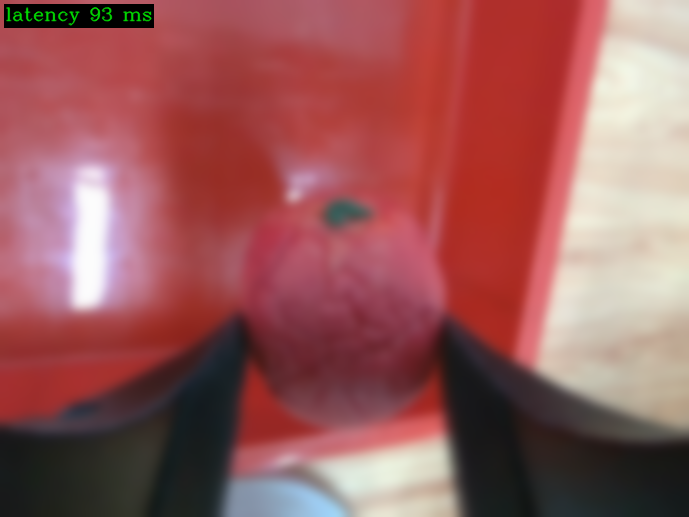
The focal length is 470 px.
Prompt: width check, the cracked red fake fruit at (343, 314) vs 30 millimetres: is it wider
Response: yes

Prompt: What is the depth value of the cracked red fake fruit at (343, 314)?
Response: 117 millimetres

